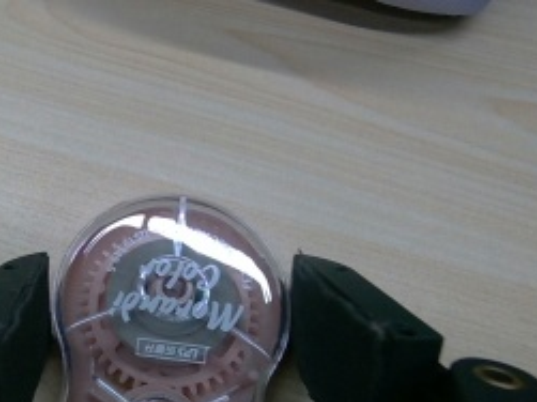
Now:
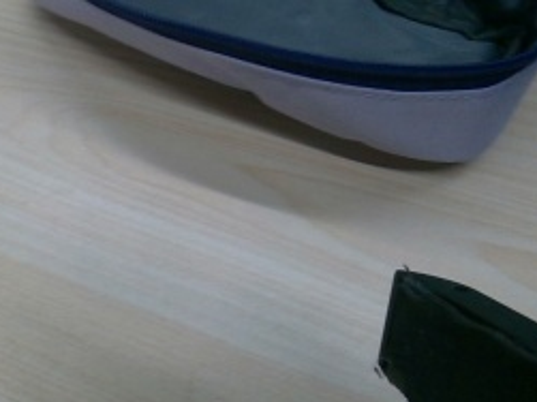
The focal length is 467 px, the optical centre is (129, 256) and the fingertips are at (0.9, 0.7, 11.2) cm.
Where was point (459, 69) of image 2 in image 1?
out of view
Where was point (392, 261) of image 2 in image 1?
[404, 117]
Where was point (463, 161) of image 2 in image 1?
[465, 17]
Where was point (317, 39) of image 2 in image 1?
out of view
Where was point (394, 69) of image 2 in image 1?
out of view
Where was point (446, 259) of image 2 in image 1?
[458, 114]
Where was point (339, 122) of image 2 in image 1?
out of view
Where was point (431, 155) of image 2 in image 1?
[435, 4]
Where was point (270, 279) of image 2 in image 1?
[275, 137]
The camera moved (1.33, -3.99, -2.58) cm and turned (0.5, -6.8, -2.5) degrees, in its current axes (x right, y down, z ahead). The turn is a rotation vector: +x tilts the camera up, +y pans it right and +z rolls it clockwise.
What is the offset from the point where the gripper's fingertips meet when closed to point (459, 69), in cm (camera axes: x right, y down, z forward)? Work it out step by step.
In image 1: out of view, so can't triangulate
Depth ≈ 13.5 cm
Right of the camera ≈ 9.7 cm
Down from the camera ≈ -5.5 cm
From the fingertips = (right, down, depth) − fingertips = (9.7, -5.5, 13.5) − (0.9, 0.7, 11.2) = (8.8, -6.2, 2.3) cm
Between the fingers? no
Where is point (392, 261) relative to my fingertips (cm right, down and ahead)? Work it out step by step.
In image 1: (404, 117)
Lens distortion: small
Without the rotation = (404, 117) rotated by (-0.5, 6.8, 2.5) degrees = (490, 124)
Disparity in y = 124 − 261 = -137 px
Pixels from centre = 124 − 256 = -132 px
Depth = (focal length × move down − pixels from centre × move ahead) ÷ disparity = (467 × (-3.99) − (-132) × (-2.58)) ÷ (-137) = (-1863.33 − 340.56) ÷ (-137) = -2203.89 ÷ (-137) = 16.1 cm
Right of the camera = (x − centre x) × depth ÷ focal length = (392 − 129) × 16.1 ÷ 467 = 9.1 cm
Down from the camera = (y − centre y) × depth ÷ focal length = (261 − 256) × 16.1 ÷ 467 = 0.2 cm
From the fingertips = (right, down, depth) − fingertips = (9.1, 0.2, 16.1) − (0.9, 0.7, 11.2) = (8.2, -0.5, 4.9) cm
Between the fingers? no
